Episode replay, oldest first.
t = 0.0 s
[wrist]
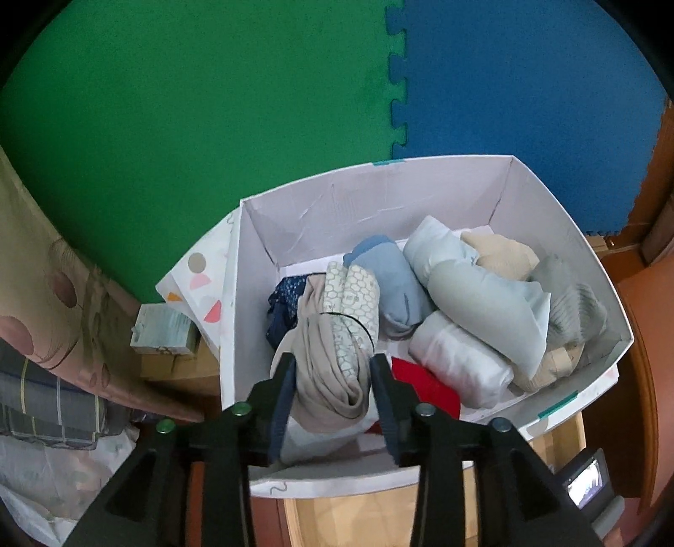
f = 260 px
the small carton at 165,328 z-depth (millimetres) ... 521
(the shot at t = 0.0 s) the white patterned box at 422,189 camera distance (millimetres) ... 245
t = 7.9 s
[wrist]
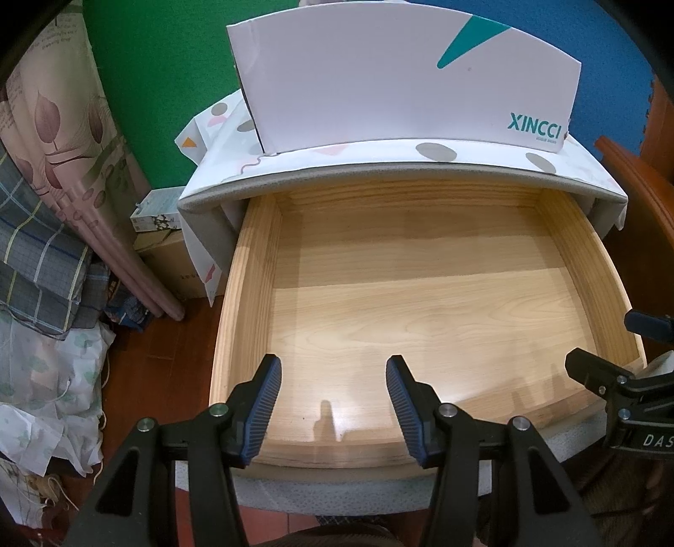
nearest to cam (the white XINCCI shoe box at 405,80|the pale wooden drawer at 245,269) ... white XINCCI shoe box
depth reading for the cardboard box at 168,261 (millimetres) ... 530
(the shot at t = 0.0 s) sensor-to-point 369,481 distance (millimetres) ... 180
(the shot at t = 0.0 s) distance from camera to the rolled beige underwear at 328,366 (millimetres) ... 110
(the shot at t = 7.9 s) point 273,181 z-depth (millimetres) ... 167
